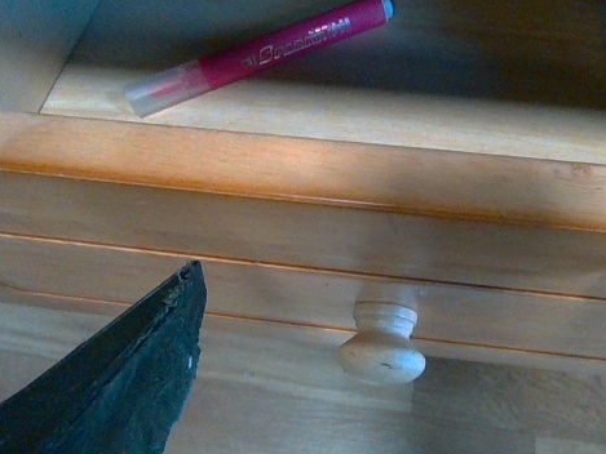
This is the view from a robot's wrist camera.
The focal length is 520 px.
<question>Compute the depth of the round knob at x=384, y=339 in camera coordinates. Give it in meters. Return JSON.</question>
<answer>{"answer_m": 0.128}</answer>
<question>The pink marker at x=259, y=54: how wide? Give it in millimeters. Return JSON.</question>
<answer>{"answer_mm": 14}</answer>
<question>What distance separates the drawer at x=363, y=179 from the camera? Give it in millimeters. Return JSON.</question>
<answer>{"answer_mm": 89}</answer>
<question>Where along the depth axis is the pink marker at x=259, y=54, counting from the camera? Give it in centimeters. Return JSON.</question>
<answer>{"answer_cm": 23.2}</answer>
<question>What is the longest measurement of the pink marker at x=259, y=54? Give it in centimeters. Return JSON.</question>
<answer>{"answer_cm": 12.6}</answer>
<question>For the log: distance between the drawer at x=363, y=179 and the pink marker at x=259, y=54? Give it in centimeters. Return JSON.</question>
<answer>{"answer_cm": 15.9}</answer>
